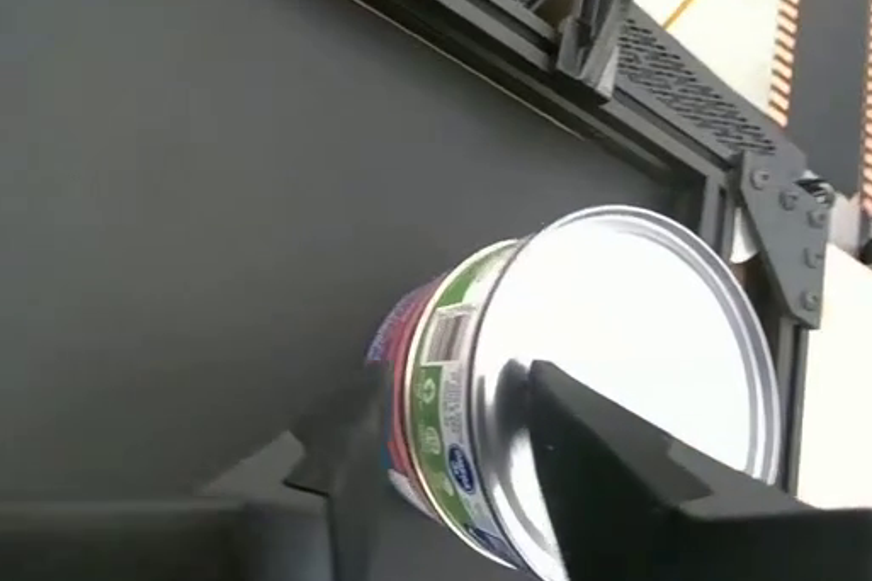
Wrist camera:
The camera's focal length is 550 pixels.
Tell me which way, left or right, the TCP should go for the lid. Reply in plain English. Right!
In the end effector frame, what up/down move lines me up with the lid? I need it in metres. Reply in plain English. Go 0.01 m up.
For this image, determine the depth of the lid. I need it in metres. Reply in plain English. I'd estimate 0.12 m.
